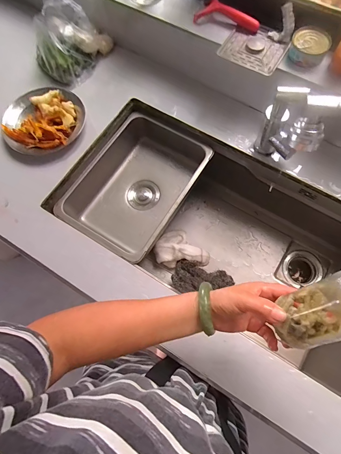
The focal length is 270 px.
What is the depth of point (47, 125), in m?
0.603
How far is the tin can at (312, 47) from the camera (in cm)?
53.1
